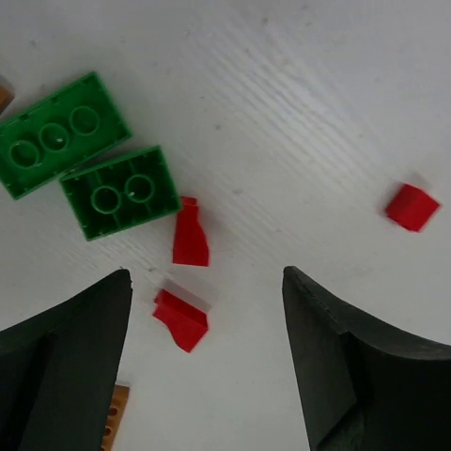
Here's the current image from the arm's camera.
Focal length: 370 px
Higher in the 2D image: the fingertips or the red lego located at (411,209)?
the red lego located at (411,209)
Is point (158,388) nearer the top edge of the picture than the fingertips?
no
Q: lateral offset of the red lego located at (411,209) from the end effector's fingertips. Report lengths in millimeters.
right by 108 mm
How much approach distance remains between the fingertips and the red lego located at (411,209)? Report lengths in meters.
0.054 m
